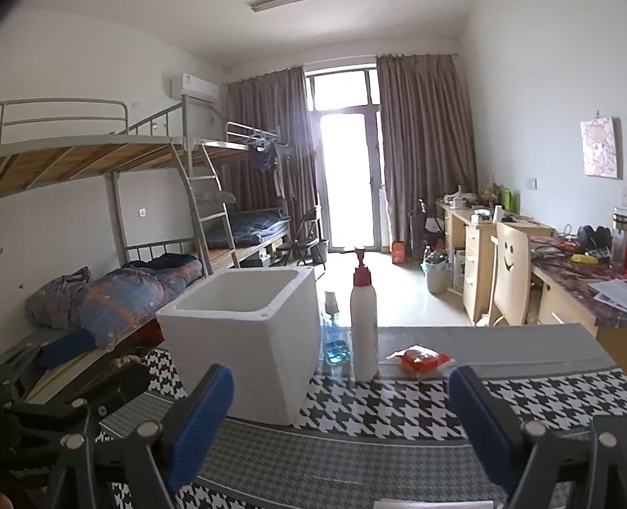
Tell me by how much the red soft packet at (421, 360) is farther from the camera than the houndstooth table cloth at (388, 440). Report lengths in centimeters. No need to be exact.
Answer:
The depth of the red soft packet at (421, 360) minus the depth of the houndstooth table cloth at (388, 440) comes out to 11 centimetres.
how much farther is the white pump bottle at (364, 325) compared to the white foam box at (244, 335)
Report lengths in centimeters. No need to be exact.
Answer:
Depth-wise, the white pump bottle at (364, 325) exceeds the white foam box at (244, 335) by 8 centimetres.
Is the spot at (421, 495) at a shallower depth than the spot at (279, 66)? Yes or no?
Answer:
yes
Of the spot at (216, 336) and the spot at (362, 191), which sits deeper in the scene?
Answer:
In terms of distance to the camera, between the spot at (216, 336) and the spot at (362, 191) the larger belongs to the spot at (362, 191).
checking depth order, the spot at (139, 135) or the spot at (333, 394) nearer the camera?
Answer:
Comparing how far the spot at (139, 135) and the spot at (333, 394) are from the camera, the nearer is the spot at (333, 394).
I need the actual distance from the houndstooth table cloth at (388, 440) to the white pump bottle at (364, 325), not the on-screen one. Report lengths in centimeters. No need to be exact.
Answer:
As the crow flies, the houndstooth table cloth at (388, 440) to the white pump bottle at (364, 325) is 15 centimetres.
